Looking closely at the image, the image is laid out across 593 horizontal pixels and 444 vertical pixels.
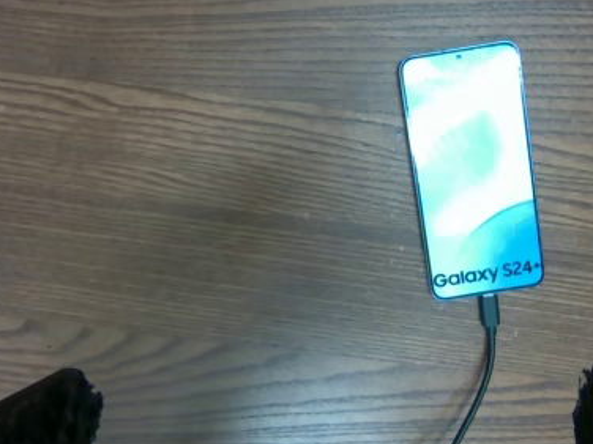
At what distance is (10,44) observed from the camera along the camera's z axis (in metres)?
0.339

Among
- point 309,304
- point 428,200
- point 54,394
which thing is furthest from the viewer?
point 309,304

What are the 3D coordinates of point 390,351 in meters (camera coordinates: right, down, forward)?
(0.064, 0.088, 0.345)

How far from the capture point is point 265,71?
32.8 centimetres

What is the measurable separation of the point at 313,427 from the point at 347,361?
54 millimetres

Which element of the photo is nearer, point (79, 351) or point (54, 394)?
point (54, 394)

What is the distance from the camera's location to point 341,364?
0.349 meters

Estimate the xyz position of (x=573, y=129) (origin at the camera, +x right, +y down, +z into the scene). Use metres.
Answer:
(0.180, -0.060, 0.316)

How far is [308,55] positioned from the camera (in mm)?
325

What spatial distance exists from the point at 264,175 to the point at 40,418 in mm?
260

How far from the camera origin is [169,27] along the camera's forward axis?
33.0 cm

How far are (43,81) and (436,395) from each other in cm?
33.2

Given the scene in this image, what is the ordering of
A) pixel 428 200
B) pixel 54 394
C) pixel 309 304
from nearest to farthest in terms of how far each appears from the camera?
pixel 54 394
pixel 428 200
pixel 309 304

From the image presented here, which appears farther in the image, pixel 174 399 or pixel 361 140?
pixel 174 399

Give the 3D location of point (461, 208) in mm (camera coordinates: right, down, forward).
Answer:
(106, -9, 321)

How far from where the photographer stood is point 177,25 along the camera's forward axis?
0.329 metres

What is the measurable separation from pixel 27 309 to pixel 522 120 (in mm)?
349

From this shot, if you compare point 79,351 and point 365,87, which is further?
point 79,351

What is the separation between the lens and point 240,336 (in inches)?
13.85

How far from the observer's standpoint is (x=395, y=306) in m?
0.341

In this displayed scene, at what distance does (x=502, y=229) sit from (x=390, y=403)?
14.2 cm

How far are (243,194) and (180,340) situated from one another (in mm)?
109

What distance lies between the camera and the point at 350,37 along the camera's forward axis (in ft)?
1.053
